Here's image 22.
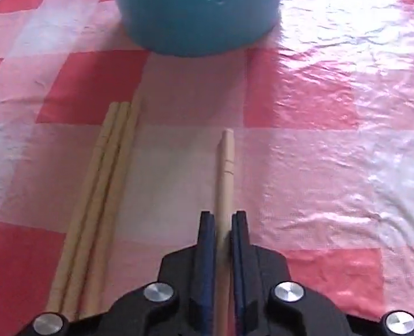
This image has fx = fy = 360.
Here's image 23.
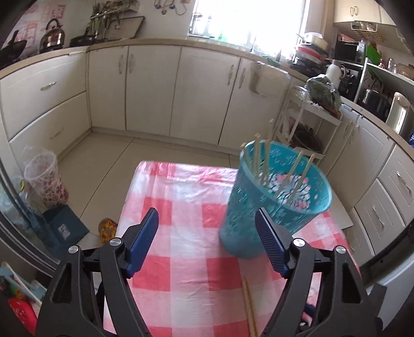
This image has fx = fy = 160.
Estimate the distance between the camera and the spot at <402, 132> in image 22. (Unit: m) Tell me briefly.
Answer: 0.148 meters or so.
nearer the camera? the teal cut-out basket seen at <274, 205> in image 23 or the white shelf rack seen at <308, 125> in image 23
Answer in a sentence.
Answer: The teal cut-out basket is nearer.
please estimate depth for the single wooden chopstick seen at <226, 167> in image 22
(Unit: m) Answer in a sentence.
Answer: It's 0.149 meters away.
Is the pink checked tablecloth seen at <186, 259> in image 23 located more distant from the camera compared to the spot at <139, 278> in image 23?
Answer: yes
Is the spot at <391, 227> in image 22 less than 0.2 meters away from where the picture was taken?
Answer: yes
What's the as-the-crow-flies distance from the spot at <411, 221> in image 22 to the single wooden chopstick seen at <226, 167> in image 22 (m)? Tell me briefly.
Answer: Straight line: 0.081 meters.
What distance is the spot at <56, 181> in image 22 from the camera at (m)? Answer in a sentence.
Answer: It's roughly 0.153 meters from the lens.
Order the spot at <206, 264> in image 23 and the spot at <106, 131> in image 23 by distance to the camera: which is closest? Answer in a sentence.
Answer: The closer one is the spot at <206, 264> in image 23.
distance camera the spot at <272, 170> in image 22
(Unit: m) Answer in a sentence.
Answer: The spot at <272, 170> in image 22 sits about 0.146 meters away.
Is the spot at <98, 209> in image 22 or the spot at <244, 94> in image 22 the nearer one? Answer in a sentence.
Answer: It looks like the spot at <98, 209> in image 22 is nearer.
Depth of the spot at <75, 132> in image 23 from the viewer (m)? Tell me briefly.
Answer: Roughly 0.919 meters.
